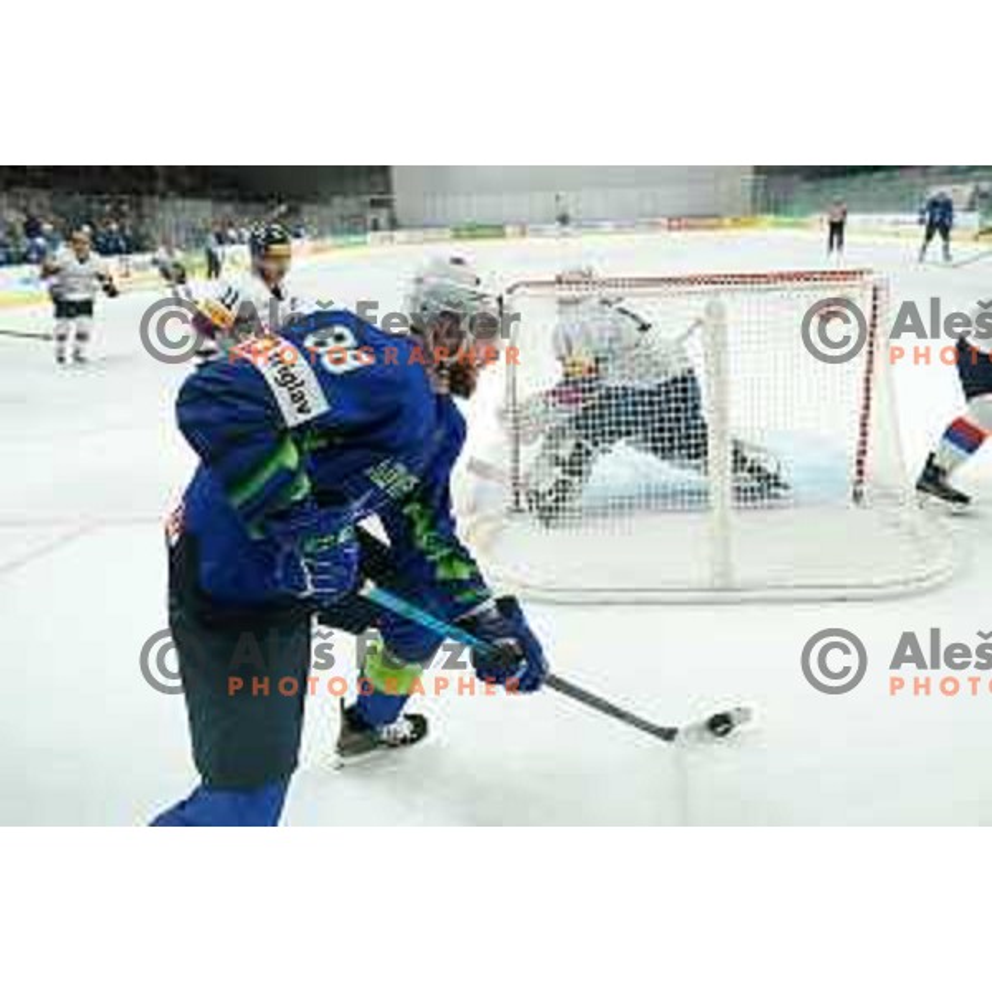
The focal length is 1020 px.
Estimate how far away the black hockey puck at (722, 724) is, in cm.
176.4
